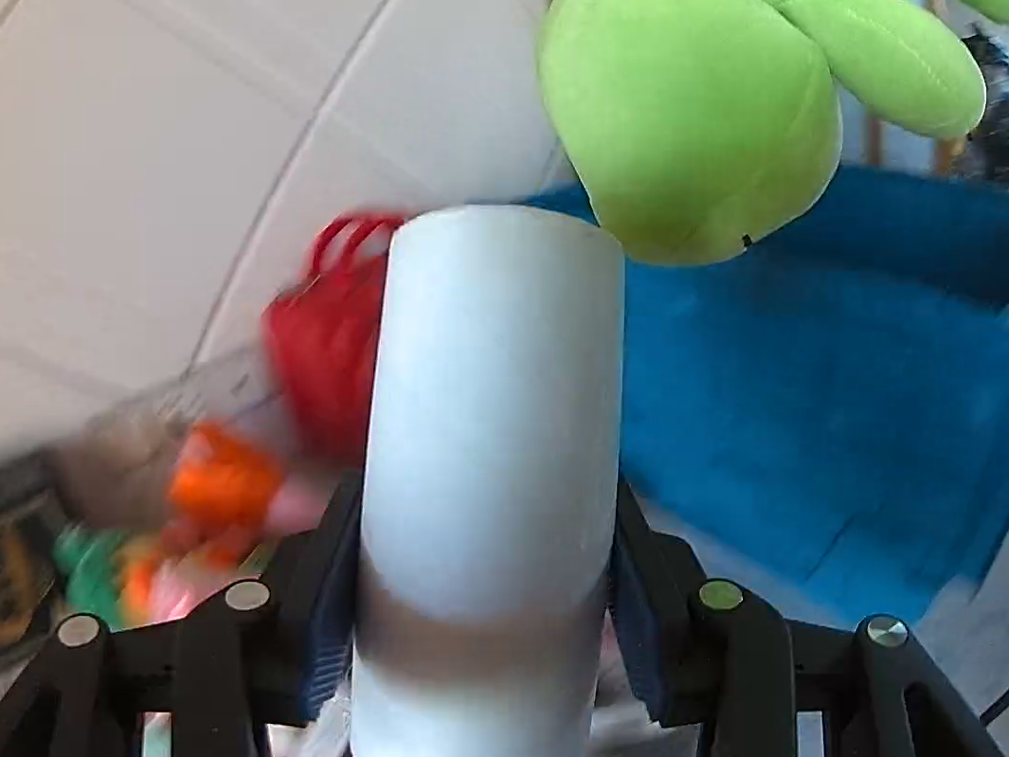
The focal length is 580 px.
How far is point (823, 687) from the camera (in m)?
0.061
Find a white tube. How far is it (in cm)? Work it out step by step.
Pixel: (497, 372)
Edge pixels: (363, 497), (613, 514)
Span in pixels = √((613 − 363)² + (514 − 497)²) = 251 px
Actual span ≈ 4.3 cm
Distance = focal length × actual span / span in pixels = 580 × 4.3 / 251 = 9.9 cm
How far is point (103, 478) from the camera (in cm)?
57.5
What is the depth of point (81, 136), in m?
0.502
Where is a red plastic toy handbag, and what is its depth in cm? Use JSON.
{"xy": [318, 325], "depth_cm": 61.3}
